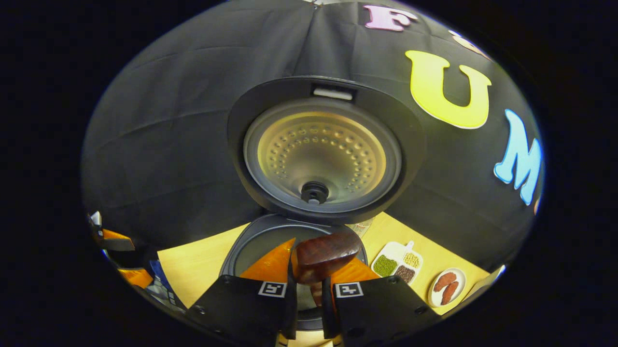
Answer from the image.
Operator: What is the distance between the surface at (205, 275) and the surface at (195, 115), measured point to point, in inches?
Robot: About 31.8 inches apart.
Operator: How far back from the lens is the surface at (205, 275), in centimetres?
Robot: 23.1 centimetres or so.
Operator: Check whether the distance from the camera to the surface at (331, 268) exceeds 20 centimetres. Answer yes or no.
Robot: no
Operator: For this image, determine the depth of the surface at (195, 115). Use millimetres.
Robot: 581 millimetres, roughly.
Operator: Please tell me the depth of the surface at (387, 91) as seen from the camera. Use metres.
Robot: It's 0.422 metres away.
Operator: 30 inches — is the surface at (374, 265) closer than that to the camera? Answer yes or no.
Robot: yes
